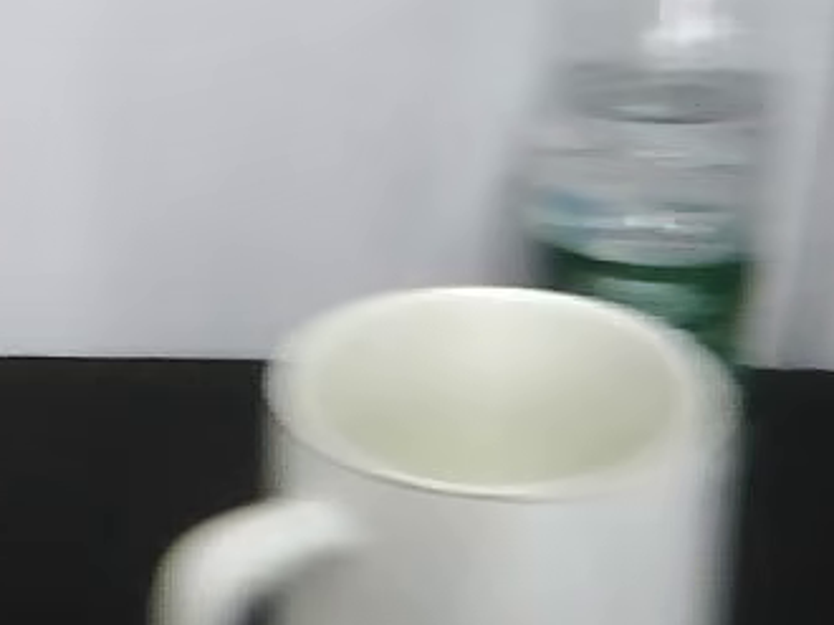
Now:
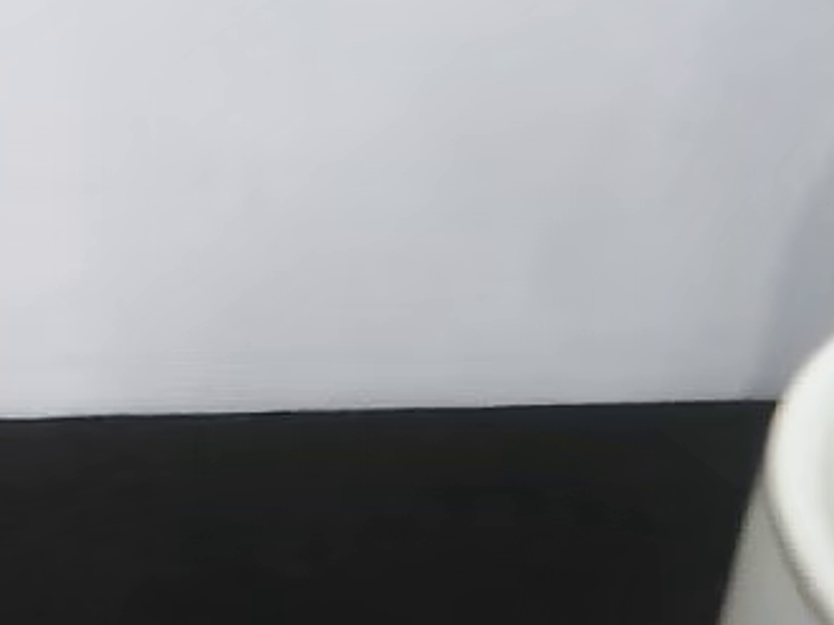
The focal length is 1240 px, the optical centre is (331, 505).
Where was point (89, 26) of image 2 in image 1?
[84, 125]
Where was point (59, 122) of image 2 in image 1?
[64, 177]
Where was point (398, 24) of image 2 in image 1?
[258, 136]
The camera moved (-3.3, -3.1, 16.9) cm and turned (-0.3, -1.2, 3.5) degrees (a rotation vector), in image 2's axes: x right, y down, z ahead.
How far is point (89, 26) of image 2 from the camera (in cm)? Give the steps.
Same point in image 1: (84, 125)
Lens distortion: small
With the camera's turn undone = (84, 125) rotated by (0.3, 1.2, -3.5) degrees = (88, 134)
Shift in y = 134 - 26 = 108 px
Pixels from centre = 134 - 505 = -371 px
Depth = (focal length × move down - pixels from centre × move ahead) / shift = (1240 × (-3.1) - (-371) × 16.9) / 108 = (-3844 - (-6269.9)) / 108 = 2425.9 / 108 = 22.5 cm
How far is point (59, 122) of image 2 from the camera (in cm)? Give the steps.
Same point in image 1: (64, 177)
Lens distortion: small
With the camera's turn undone = (64, 177) rotated by (0.3, 1.2, -3.5) degrees = (71, 188)
Shift in y = 188 - 122 = 66 px
Pixels from centre = 188 - 505 = -317 px
Depth = (focal length × move down - pixels from centre × move ahead) / shift = (1240 × (-3.1) - (-317) × 16.9) / 66 = (-3844 - (-5357.3)) / 66 = 1513.3 / 66 = 22.9 cm
